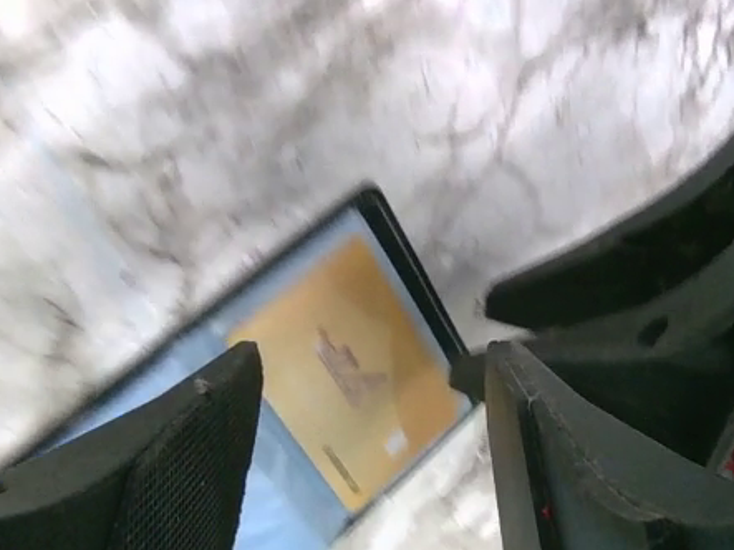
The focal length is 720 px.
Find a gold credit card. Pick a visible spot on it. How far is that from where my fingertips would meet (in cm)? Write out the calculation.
Where the fingertips would meet: at (372, 357), depth ≈ 14.9 cm
Gold credit card: at (358, 395), depth ≈ 24.6 cm
Forward = object depth - fingertip depth = 24.6 - 14.9 = 9.7 cm
Right of the fingertips ≈ -1.0 cm
Down from the fingertips ≈ 2.5 cm
Distance = sqrt(forward^2 + right^2 + down^2) = sqrt(9.7^2 + (-1.0)^2 + 2.5^2) = 10.1 cm
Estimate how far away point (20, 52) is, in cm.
18.2
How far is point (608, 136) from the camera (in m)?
0.304
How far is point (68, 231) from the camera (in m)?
0.196
